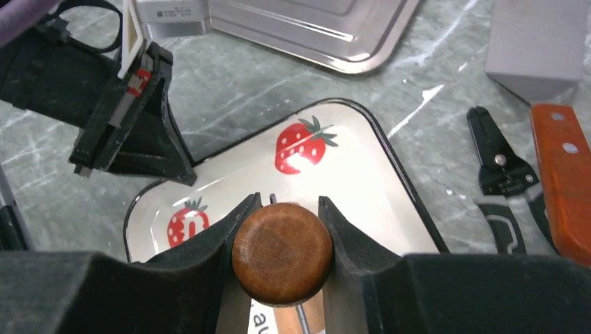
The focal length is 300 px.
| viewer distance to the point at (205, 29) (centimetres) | 18.6 |
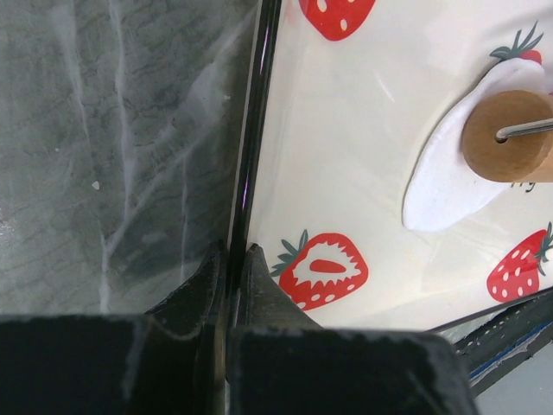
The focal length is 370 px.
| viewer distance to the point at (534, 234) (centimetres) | 29.2 |
